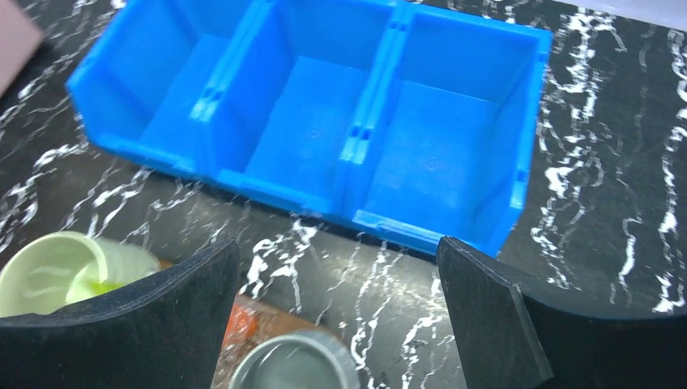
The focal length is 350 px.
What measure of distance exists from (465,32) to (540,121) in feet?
0.534

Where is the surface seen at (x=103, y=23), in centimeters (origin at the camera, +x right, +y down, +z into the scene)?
(-37.2, -27.0, 53.6)

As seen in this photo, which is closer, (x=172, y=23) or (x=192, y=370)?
(x=192, y=370)

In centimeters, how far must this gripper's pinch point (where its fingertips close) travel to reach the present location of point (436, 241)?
21.8

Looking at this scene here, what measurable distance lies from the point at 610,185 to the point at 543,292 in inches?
16.87

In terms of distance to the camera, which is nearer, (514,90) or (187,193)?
(514,90)

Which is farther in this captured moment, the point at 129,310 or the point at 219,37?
the point at 219,37

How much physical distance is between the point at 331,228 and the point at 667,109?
0.457 metres

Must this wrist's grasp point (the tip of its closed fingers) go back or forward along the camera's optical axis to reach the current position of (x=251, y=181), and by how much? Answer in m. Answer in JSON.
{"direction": "forward", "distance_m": 0.223}

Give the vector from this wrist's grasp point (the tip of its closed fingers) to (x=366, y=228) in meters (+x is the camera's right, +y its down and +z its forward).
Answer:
(0.031, 0.014, 0.209)

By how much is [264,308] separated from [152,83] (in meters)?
0.325

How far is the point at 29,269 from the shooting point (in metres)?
0.302

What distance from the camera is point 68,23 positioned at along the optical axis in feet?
1.766

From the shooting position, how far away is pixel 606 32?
49.4cm

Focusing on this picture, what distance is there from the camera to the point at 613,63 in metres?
0.475

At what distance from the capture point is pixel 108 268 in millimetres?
286

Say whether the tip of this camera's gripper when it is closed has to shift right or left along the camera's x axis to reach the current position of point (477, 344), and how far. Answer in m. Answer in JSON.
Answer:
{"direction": "right", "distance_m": 0.049}

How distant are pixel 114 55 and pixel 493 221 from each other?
17.17 inches

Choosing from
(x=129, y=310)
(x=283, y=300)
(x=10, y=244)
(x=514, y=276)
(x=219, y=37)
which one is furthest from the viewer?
(x=219, y=37)

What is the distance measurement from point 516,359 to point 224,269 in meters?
0.097

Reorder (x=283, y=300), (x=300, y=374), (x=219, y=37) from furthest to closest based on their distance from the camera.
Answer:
(x=219, y=37), (x=283, y=300), (x=300, y=374)

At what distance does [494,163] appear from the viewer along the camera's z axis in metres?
0.385

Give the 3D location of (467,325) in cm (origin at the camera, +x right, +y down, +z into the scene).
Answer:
(4.1, 4.2, 11.6)

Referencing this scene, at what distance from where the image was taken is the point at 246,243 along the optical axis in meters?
0.406

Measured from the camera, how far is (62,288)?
1.129ft

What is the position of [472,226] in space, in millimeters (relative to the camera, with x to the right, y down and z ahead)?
(145, 32, 396)

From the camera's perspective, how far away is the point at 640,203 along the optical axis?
40.5cm
